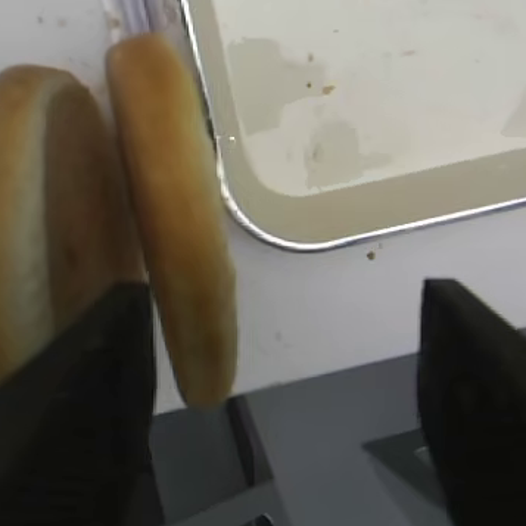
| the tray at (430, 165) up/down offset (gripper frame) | down by 20 mm |
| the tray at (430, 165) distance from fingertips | 139 mm |
